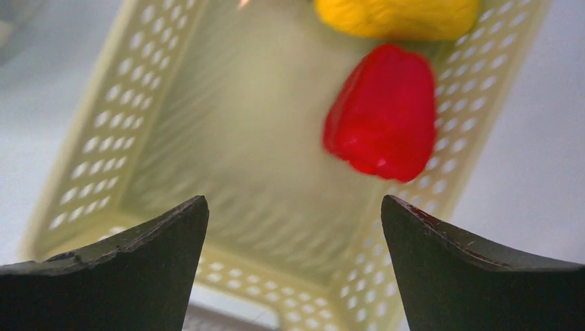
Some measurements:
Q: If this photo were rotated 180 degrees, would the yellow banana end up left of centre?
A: Yes
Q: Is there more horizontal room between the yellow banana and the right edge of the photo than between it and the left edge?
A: No
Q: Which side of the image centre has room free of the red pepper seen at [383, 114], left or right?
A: Left
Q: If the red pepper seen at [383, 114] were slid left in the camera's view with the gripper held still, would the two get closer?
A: Yes
